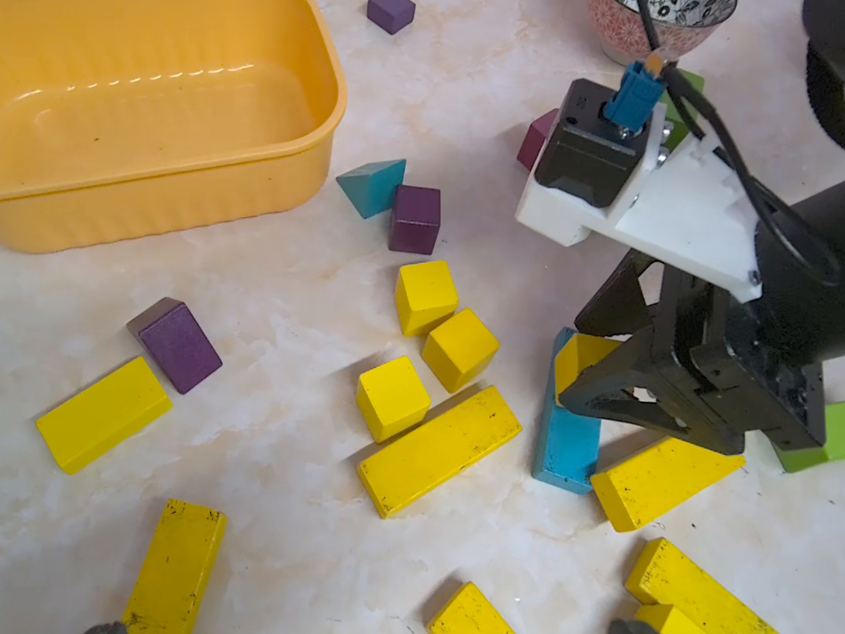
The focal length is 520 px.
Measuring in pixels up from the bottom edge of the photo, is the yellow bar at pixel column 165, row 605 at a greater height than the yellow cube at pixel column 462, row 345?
no
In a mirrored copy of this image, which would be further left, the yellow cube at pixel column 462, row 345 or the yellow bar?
the yellow cube
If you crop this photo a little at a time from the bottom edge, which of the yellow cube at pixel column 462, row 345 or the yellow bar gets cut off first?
the yellow bar
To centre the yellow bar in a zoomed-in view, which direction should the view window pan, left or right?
left
